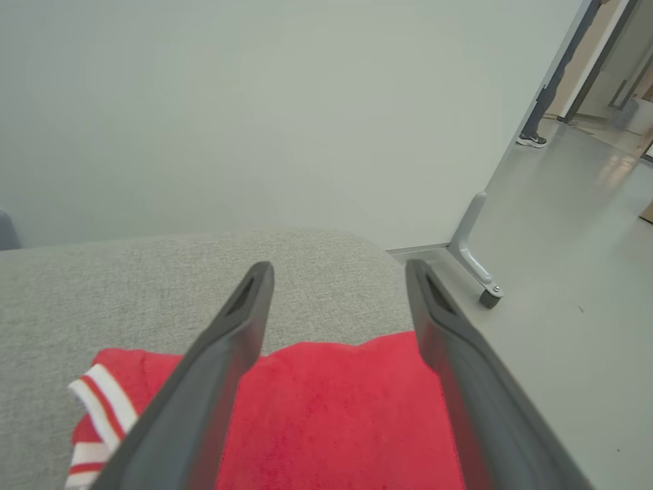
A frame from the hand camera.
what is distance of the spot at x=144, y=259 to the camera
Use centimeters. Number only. 24.9
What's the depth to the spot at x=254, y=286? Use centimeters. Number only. 9.4
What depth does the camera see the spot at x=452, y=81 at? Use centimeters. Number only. 62.4
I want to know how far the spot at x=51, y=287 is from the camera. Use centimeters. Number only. 21.3
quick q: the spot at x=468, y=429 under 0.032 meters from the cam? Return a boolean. false
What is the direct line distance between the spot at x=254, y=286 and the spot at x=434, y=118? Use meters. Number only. 0.663
